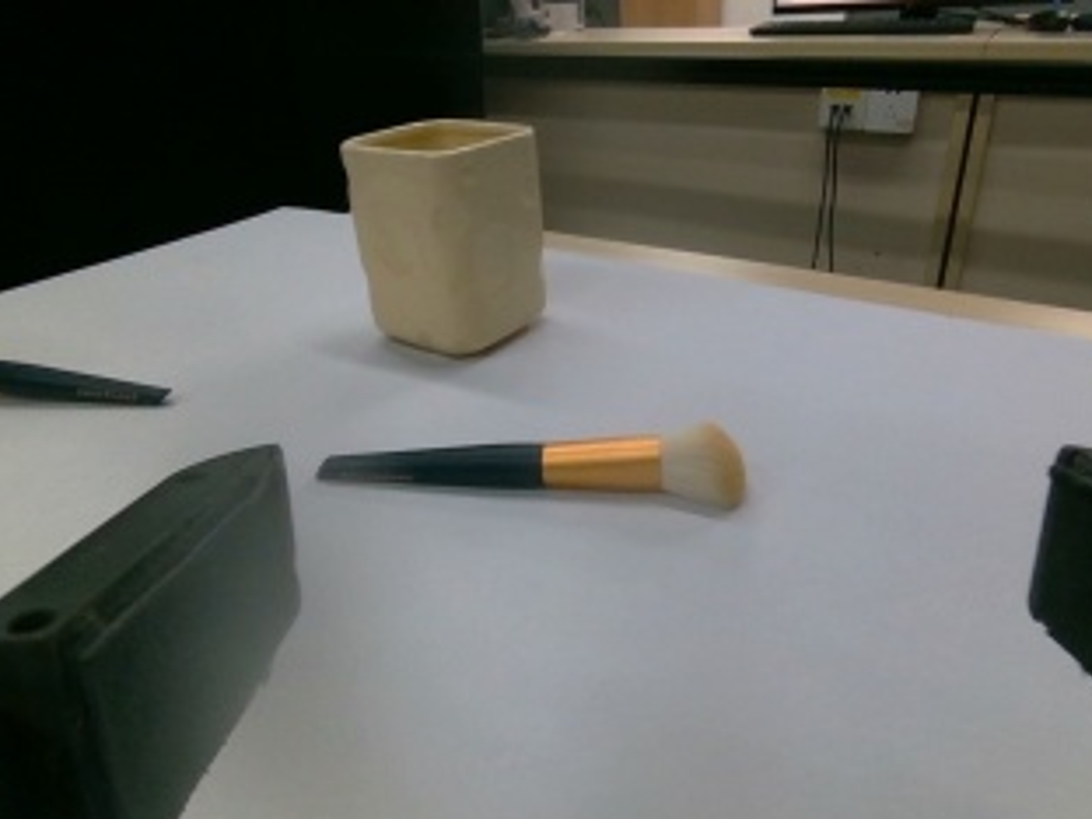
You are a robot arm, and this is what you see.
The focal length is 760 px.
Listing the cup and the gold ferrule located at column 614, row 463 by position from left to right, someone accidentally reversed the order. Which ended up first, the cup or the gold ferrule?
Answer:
the gold ferrule
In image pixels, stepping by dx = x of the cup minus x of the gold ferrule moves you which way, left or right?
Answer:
left
